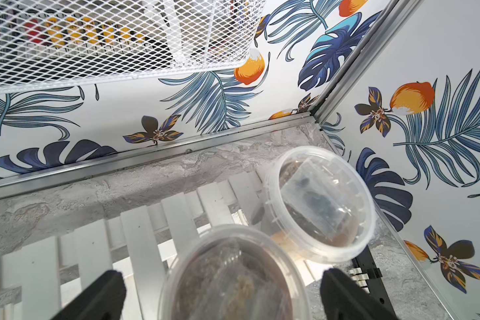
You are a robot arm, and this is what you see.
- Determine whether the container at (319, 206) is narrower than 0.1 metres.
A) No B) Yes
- B
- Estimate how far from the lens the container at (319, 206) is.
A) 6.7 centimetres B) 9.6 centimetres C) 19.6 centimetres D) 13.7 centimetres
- D
